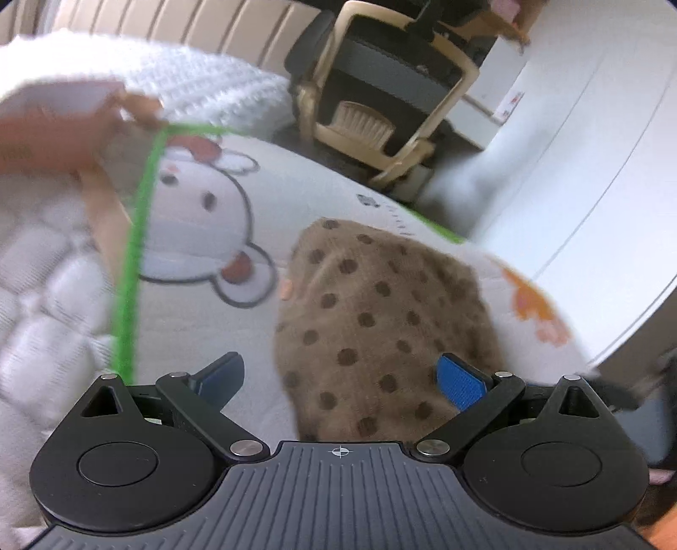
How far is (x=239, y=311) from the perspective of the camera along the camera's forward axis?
227 millimetres

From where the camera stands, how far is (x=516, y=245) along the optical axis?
3.595ft

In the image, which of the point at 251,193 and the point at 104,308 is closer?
the point at 104,308

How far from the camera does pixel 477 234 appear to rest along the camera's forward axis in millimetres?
1376

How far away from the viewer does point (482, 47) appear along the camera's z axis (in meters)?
1.218

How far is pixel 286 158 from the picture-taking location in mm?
388

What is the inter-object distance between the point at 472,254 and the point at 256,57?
121.3 cm

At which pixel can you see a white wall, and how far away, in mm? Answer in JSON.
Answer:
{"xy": [593, 148], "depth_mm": 770}

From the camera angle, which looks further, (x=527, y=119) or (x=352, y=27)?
(x=527, y=119)

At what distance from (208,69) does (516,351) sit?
1073 mm

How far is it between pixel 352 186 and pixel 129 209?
0.909 feet

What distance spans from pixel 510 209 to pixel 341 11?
99.6 cm

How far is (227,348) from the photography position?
0.660 ft

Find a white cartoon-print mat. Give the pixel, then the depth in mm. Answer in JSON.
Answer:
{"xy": [203, 322], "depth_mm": 205}

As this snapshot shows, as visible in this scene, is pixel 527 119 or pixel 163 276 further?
pixel 527 119

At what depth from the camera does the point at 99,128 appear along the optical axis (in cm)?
25.8

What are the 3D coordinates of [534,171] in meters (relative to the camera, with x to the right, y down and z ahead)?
(0.784, -0.455, 1.067)

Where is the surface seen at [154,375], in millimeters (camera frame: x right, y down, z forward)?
(-111, 55, 160)

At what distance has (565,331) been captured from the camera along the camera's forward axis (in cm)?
44.8
